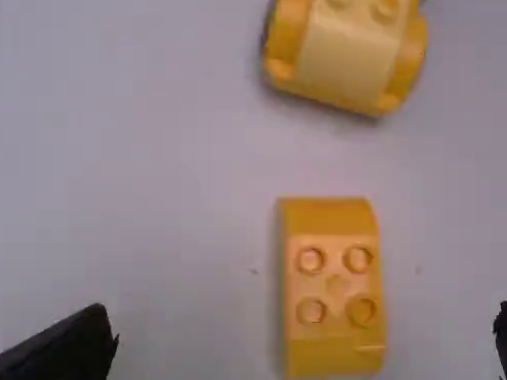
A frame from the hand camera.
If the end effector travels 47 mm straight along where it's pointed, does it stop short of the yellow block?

No.

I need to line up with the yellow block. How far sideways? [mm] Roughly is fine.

10 right

